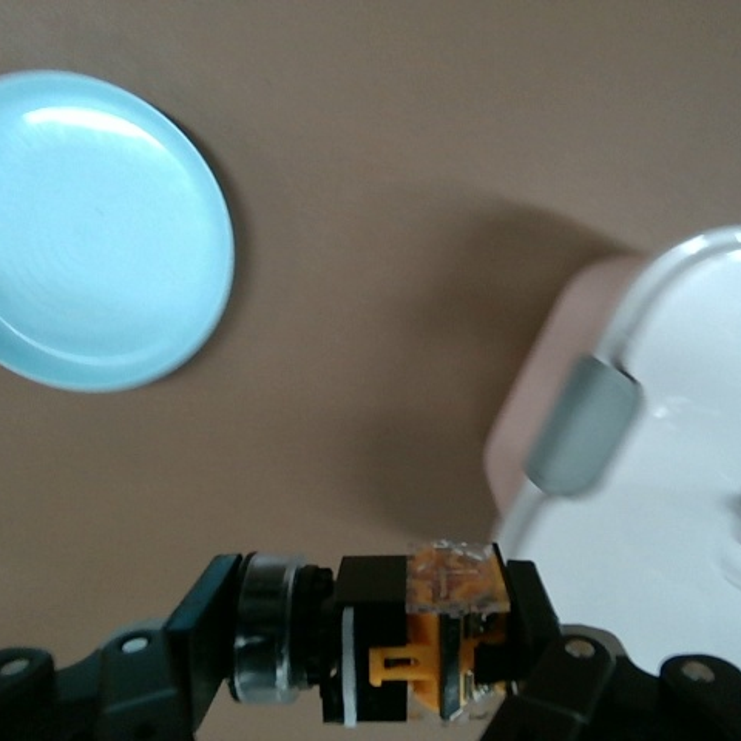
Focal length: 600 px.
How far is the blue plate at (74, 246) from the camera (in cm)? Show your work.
Real size ≈ 18.8 cm
Opposite edges: (72, 74), (72, 389)
Size in pixels = 389 - 74 = 315 px
Distance = focal length × real size / size in pixels = 600 × 18.8 / 315 = 35.8 cm
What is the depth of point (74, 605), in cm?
44.4
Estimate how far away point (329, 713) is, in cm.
12.7
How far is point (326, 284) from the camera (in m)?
0.397
